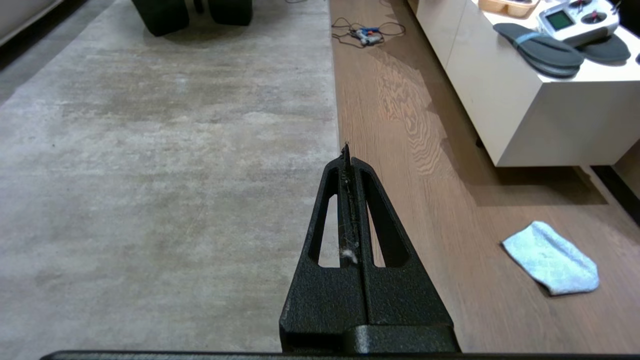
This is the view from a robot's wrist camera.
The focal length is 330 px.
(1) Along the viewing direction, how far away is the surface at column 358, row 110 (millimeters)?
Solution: Looks like 1351 mm.
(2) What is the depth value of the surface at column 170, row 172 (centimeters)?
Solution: Roughly 110.6 cm.
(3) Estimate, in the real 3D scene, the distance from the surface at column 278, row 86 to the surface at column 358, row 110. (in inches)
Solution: approx 15.2 in
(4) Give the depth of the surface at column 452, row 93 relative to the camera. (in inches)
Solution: Depth: 56.4 in.
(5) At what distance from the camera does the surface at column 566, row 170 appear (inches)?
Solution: 44.4 in from the camera.
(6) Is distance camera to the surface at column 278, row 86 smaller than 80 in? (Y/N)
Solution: Y
